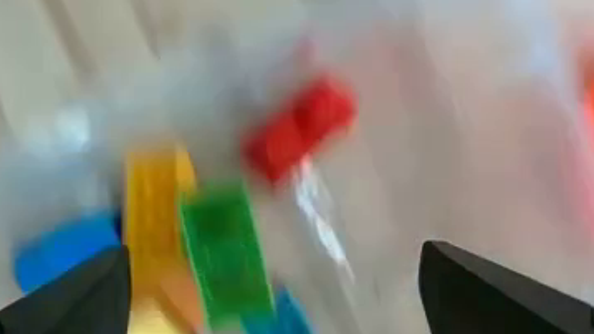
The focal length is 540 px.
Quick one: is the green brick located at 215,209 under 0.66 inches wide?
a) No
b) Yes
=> a
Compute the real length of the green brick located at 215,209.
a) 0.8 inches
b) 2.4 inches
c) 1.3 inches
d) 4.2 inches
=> b
